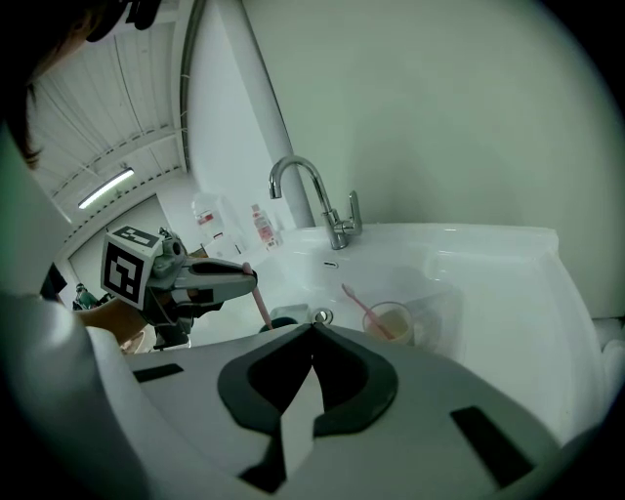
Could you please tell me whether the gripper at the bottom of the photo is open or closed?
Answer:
The gripper appears to be closed, with its dark fingertips meeting at the front.
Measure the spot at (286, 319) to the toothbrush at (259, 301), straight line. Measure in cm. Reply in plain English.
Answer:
It's about 8.6cm.
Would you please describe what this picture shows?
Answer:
A fisheye view from a gripper shows a bathroom-style sink with a tap, a cup with a slim stick-like item in it, and a second gripper bearing a black-and-white marker.
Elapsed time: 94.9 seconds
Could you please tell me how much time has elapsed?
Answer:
94.9 seconds
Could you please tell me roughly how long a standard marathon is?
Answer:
A standard marathon is about 42.2 kilometres long.
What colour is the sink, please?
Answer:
The sink is white.
